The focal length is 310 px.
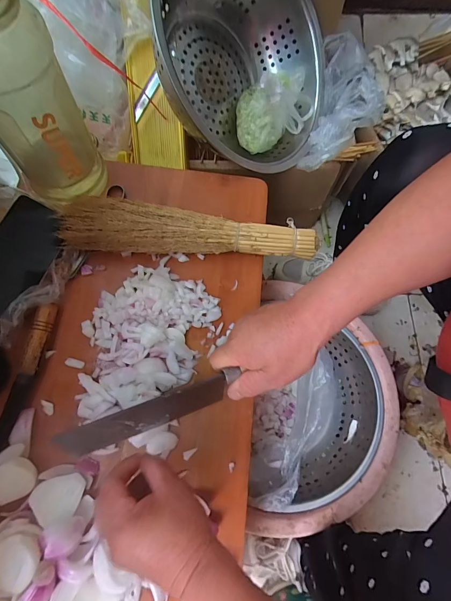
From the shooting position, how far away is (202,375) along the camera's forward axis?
0.415 m

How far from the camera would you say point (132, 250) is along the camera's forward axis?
1.450 feet

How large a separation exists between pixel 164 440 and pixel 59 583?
16.4cm

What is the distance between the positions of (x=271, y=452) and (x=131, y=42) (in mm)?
719

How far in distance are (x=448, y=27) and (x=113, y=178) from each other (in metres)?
0.949

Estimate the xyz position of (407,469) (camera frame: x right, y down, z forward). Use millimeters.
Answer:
(363, 337, 624)

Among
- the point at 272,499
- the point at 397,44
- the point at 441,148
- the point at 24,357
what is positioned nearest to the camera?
the point at 441,148

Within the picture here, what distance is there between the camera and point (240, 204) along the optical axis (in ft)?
1.693

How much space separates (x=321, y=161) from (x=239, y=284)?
0.280m

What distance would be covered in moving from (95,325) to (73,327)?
0.109 feet

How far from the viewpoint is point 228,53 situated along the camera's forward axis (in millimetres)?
575

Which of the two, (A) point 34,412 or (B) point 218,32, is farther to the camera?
(B) point 218,32

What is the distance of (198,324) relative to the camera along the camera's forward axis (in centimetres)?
43.1

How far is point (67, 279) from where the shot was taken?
1.416ft

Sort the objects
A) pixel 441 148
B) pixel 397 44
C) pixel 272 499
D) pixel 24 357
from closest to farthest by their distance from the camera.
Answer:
1. pixel 441 148
2. pixel 24 357
3. pixel 272 499
4. pixel 397 44

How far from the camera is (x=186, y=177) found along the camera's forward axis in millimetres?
501

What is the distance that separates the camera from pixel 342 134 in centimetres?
56.0

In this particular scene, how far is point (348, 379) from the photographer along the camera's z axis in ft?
1.923

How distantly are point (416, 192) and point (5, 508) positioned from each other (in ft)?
1.717

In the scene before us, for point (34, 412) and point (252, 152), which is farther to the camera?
point (252, 152)

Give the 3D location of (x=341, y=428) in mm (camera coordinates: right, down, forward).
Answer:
(210, 232, 567)

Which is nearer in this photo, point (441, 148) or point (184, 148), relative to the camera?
point (441, 148)

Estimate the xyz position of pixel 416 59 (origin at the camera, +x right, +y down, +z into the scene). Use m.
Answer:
(0.396, -0.500, 0.650)
